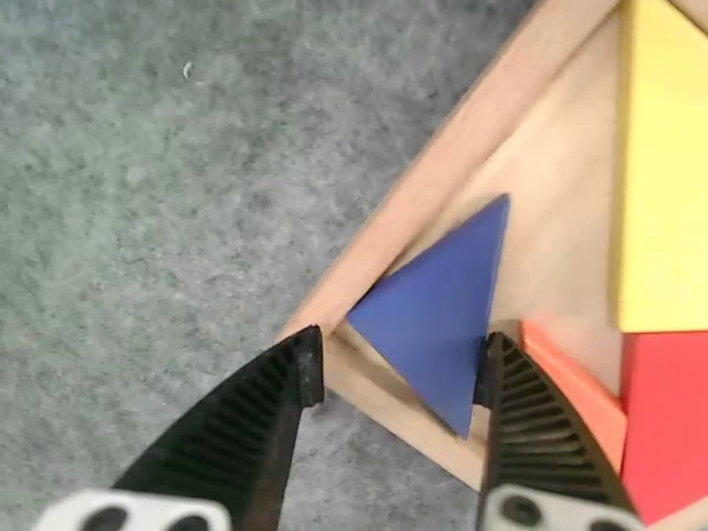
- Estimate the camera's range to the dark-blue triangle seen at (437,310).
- Roughly 0.126 metres.
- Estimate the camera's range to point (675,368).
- Roughly 0.119 metres.
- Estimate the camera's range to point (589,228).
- Roughly 0.118 metres.
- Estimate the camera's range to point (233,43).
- Roughly 0.111 metres.
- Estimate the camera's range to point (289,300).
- Roughly 0.140 metres.
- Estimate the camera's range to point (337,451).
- Roughly 0.164 metres.
